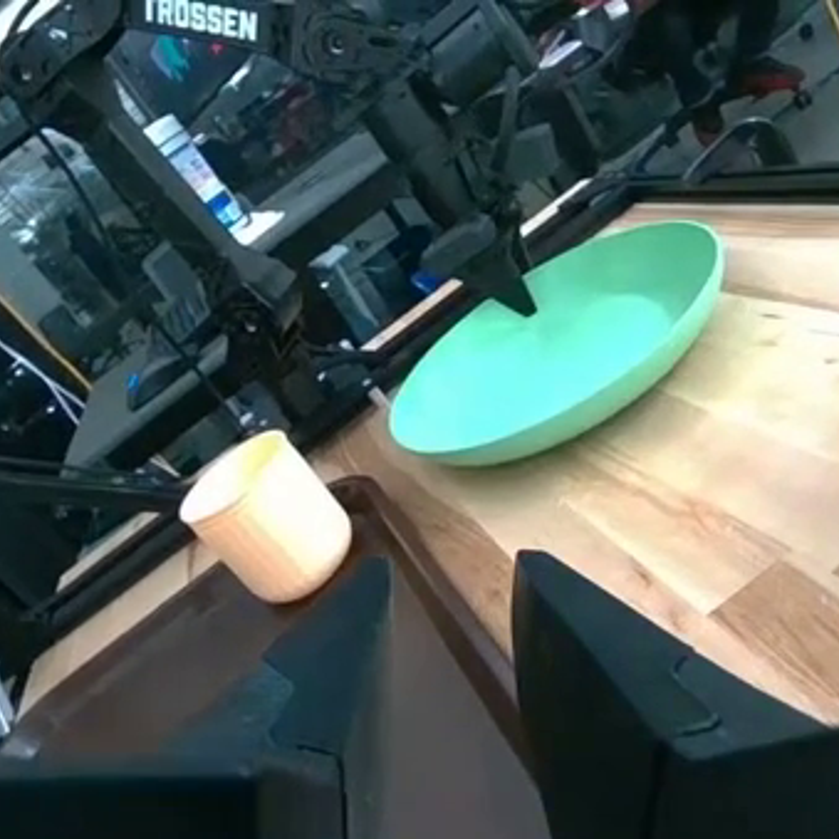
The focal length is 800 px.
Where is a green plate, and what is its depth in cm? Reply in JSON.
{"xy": [518, 382], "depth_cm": 59.9}
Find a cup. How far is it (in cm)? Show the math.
Position in the image: (266, 516)
Edges: (223, 562), (320, 477)
Apparent size = √((320 - 223)² + (562 - 477)²) = 129 px
Actual size ≈ 8.4 cm
Distance = focal length × actual size / apparent size = 800 × 8.4 / 129 = 52.1 cm
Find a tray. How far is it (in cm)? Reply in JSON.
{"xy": [464, 830], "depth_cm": 31.4}
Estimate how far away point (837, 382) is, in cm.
39.2
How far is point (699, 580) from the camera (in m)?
0.346
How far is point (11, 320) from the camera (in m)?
3.413
